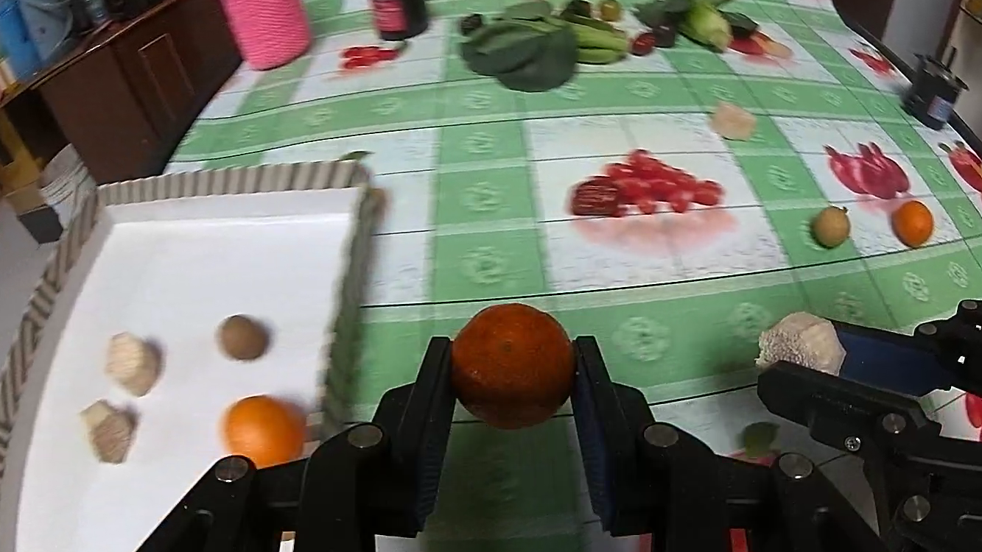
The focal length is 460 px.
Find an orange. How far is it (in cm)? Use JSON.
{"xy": [510, 356], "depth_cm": 10.3}
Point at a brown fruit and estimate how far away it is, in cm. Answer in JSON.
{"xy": [244, 340], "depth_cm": 17.7}
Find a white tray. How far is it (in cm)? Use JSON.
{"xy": [163, 257], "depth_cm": 22.5}
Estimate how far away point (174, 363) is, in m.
0.181
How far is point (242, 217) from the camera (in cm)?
24.3
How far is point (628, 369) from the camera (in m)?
0.186
